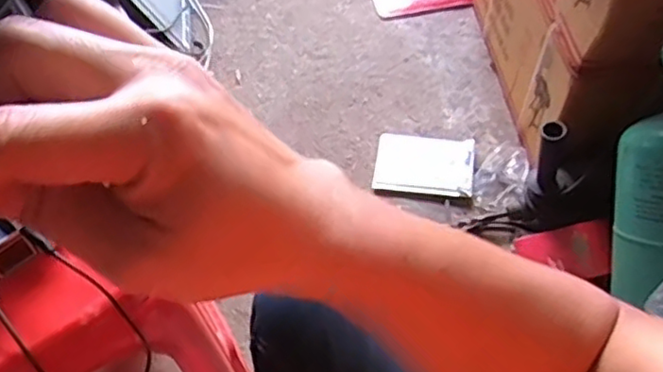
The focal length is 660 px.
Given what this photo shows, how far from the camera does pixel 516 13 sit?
1220 mm

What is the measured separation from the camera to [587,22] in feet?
3.054

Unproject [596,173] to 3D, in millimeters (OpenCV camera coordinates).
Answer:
(418, -20, 1042)

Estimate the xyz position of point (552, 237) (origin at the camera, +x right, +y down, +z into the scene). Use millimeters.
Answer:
(354, 82, 1055)

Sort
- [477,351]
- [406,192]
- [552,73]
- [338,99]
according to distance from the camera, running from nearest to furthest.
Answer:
[477,351] < [552,73] < [406,192] < [338,99]

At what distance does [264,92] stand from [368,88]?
0.697 ft

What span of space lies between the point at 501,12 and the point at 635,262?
61.9 cm

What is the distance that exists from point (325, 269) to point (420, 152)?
0.990 m

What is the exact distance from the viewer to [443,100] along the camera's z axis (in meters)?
1.313

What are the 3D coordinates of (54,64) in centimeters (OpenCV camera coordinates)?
(-8.2, -3.6, 19.6)

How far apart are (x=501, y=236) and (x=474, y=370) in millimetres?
841

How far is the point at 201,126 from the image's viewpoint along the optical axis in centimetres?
19.4

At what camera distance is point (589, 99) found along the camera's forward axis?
983 mm

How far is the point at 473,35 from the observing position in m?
1.412

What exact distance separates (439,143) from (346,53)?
312mm

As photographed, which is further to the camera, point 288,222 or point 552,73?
point 552,73

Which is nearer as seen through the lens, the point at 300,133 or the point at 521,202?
the point at 521,202

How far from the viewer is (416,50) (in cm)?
140.2

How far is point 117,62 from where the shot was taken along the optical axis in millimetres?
202

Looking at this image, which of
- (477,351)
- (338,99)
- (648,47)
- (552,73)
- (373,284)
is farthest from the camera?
(338,99)

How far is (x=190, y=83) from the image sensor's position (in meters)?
0.205

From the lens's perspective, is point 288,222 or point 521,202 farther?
point 521,202

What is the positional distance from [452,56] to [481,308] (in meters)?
1.141
